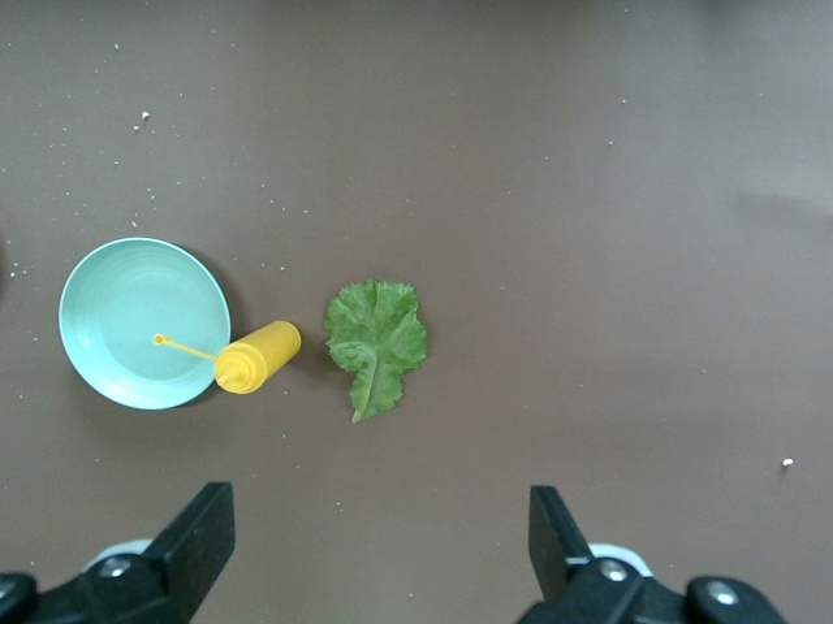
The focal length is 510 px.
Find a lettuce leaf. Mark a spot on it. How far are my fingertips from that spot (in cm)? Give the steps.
Where the fingertips would meet: at (386, 497), depth ≈ 16.4 cm
Lettuce leaf: at (375, 345), depth ≈ 57.7 cm
Ahead = object depth - fingertip depth = 57.7 - 16.4 = 41.3 cm
Right of the fingertips ≈ -4.0 cm
Down from the fingertips ≈ -2.4 cm
Total distance = √(ahead² + right² + down²) = √(41.3² + (-4.0)² + (-2.4)²) = 41.6 cm
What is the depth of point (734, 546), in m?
0.62
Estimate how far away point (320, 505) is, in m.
0.62
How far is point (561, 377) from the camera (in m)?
0.59
